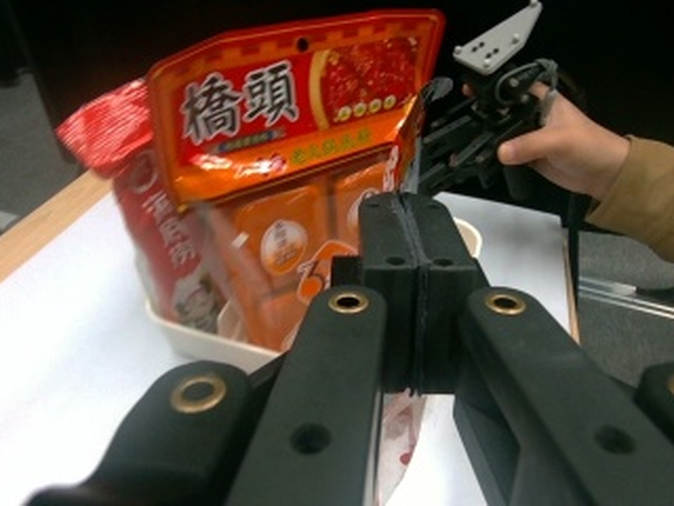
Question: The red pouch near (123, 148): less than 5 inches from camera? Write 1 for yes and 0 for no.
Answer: 0

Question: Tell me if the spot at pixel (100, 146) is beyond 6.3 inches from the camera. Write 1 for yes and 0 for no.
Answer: 1

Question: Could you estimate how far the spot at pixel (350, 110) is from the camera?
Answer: About 11.4 inches

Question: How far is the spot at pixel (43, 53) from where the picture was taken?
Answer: About 49.9 inches

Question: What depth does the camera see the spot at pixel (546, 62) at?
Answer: About 14.3 inches

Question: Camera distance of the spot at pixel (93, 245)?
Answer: About 18.5 inches

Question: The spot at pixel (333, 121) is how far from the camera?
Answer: About 11.2 inches

